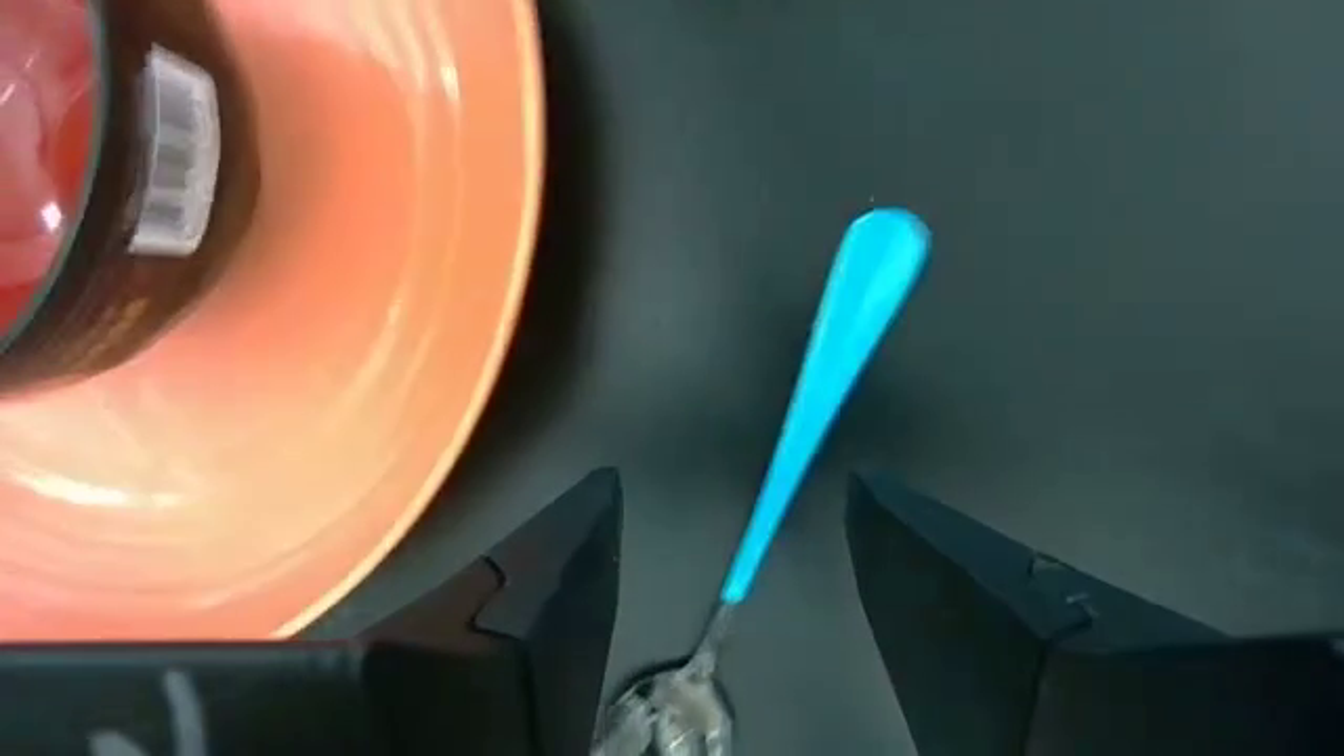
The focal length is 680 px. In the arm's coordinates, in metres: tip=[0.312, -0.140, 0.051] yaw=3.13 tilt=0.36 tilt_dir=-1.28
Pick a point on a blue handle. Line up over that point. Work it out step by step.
Blue handle: at (828, 379)
Going straight down, the gripper lands at: (746, 459)
Offset right in the picture ≈ 0.020 m
Offset up in the picture ≈ 0.020 m
Picture right, in the arm's axes = (cos(yaw), sin(yaw)) = (cos(3.13), sin(3.13)) = (-1.000, 0.012)
Picture up, in the arm's axes = (-sin(yaw), cos(yaw)) = (-0.012, -1.000)
Move = offset right × picture right + offset up × picture up = 0.020 × (-1.000, 0.012) + 0.020 × (-0.012, -1.000) = (-0.020, -0.020) m
Goal = tip + move = (0.312, -0.140) + (-0.020, -0.020) = (0.292, -0.160) m
Length of the move = √((-0.020)² + (-0.020)²) = 0.028 m
Lined up already (within 0.02 m)? 0.028 ≥ 0.02, so no
